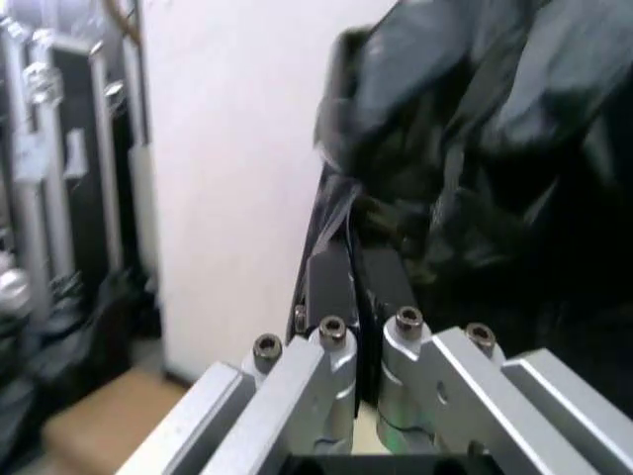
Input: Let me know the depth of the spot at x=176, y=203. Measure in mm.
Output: 730
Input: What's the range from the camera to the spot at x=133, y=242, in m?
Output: 1.224
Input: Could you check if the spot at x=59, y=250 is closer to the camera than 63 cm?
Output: No.
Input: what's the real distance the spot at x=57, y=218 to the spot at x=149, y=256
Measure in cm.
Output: 28.2
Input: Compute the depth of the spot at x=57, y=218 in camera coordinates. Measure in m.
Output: 1.021
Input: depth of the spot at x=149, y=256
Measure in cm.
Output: 114.0
